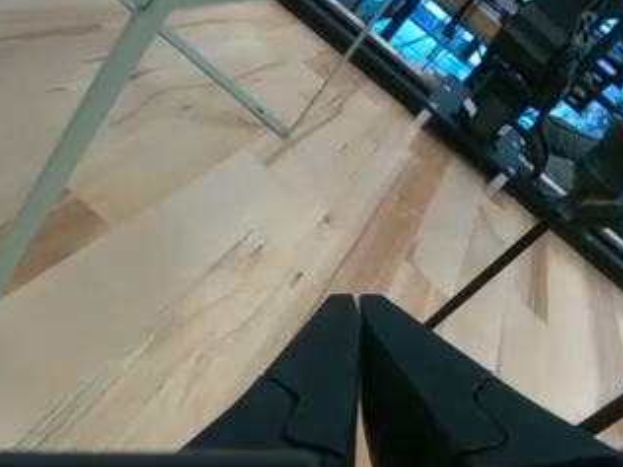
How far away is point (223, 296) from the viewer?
31.5 cm

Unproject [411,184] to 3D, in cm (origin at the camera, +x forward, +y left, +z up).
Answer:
(55.5, -8.6, 4.3)

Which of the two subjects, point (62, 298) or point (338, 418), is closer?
point (338, 418)

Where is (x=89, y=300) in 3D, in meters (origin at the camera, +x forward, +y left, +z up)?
(0.270, 0.094, -0.028)

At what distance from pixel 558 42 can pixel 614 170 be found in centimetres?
44.0

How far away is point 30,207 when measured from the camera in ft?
0.571

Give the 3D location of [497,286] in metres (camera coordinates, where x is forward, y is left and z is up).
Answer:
(0.508, -0.147, -0.042)

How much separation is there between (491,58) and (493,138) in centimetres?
8.7

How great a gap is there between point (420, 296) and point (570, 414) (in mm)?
131

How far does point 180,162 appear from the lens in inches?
14.63

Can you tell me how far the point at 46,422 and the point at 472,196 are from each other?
486 millimetres

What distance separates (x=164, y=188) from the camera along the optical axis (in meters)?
0.346

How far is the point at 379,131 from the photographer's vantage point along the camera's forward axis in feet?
1.971

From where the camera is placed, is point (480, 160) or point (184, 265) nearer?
point (184, 265)

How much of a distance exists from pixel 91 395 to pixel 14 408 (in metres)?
0.029

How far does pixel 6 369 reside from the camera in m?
0.230

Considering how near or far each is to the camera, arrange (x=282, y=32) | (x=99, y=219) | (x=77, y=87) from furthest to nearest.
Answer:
(x=282, y=32) → (x=77, y=87) → (x=99, y=219)

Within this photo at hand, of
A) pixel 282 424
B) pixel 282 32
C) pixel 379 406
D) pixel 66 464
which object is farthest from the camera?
pixel 282 32

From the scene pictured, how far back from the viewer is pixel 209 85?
0.462m

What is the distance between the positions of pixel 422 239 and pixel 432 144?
0.205 metres

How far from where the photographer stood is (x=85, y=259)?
0.282 m

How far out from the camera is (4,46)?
355mm

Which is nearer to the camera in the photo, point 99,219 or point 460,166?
point 99,219
